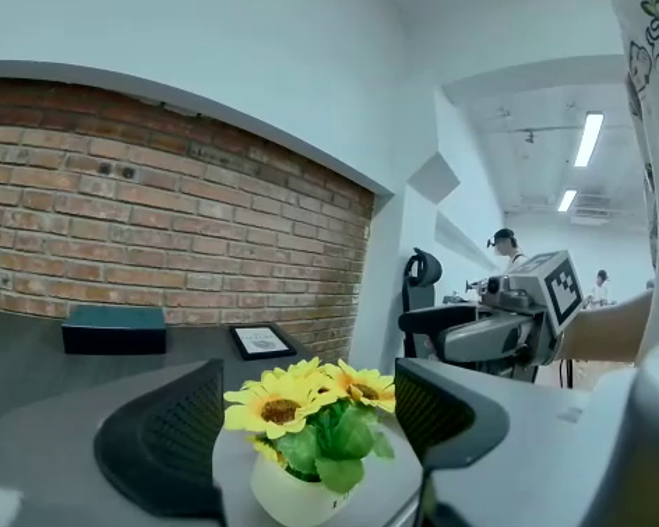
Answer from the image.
Query: Report the depth value at the spot at (247,305).
1: 71.5 centimetres
2: 140.4 centimetres
Result: 1
Query: Depth reading at the potted flower at pixel (306,448)?
1: 53.8 centimetres
2: 28.2 centimetres
3: 102.7 centimetres
4: 14.8 centimetres
Result: 4
Query: What's the camera depth reading for the spot at (487,309)?
1: 21.5 centimetres
2: 46.5 centimetres
3: 100.6 centimetres
Result: 1
Query: The spot at (471,267) closer than 200 centimetres to the lens?
1: No
2: Yes
Result: 1
Query: Estimate the distance from the camera to the spot at (242,150).
1: 62.9 centimetres
2: 124.7 centimetres
Result: 1
Query: Which lies at a shorter distance from the camera: the spot at (173,333) or the spot at (405,445)?
1: the spot at (173,333)
2: the spot at (405,445)
Result: 2
Query: Does the spot at (472,253) sit beyond the 700 centimetres mark from the camera?
1: No
2: Yes
Result: 1
